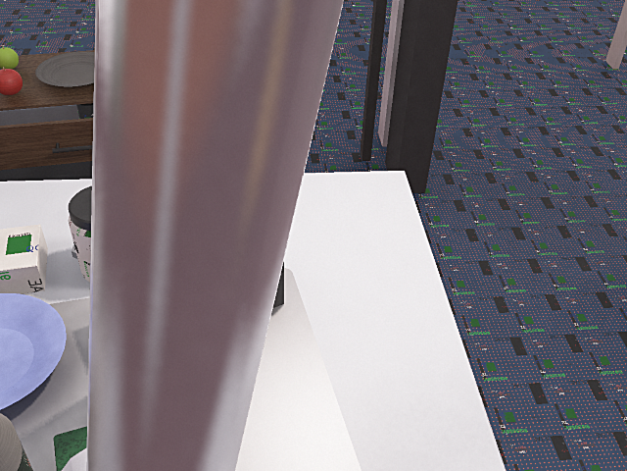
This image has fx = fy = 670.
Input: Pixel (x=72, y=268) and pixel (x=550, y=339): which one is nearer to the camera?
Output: Pixel (x=72, y=268) is closer.
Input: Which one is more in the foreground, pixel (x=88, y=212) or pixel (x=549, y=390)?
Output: It's pixel (x=88, y=212).
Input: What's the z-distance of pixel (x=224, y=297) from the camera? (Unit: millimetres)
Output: Somewhere near 259 millimeters.
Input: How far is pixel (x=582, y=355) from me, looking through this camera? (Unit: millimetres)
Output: 1959 millimeters, roughly.
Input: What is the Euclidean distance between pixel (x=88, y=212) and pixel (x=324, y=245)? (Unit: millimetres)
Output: approx 297 millimeters
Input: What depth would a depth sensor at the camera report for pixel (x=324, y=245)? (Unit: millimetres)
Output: 880 millimeters, roughly.
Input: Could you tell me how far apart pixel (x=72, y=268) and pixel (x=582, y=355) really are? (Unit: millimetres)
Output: ~1591 millimeters
